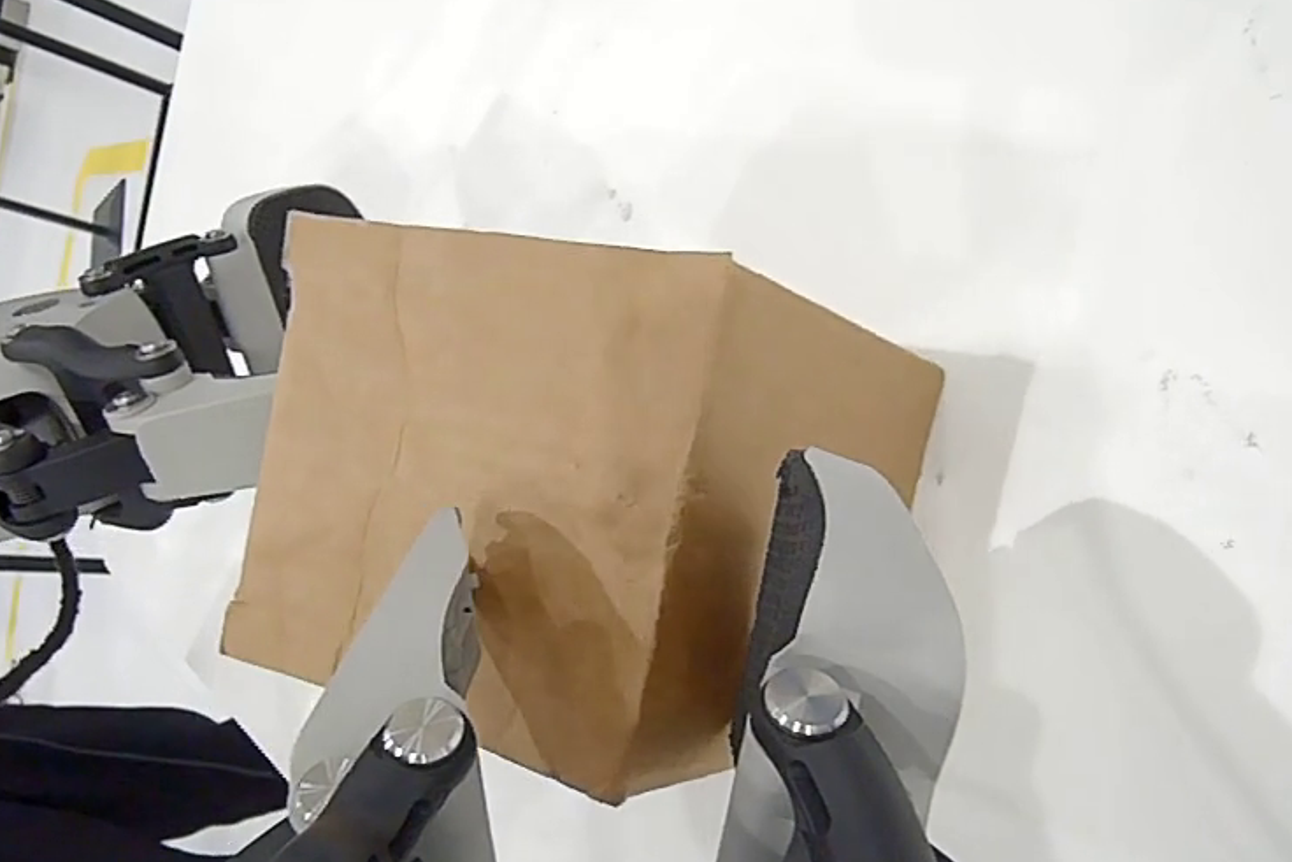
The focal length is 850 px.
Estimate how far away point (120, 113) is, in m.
2.331
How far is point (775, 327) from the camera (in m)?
0.117
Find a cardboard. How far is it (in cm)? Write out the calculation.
Position in the image: (604, 409)
Opposite edges: (539, 770), (625, 250)
Apparent span = √((625 - 539)² + (770 - 250)²) = 527 px
True span ≈ 7.4 cm
Distance from the camera = focal length · true span / apparent span = 850 · 7.4 / 527 = 11.9 cm
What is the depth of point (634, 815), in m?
0.221
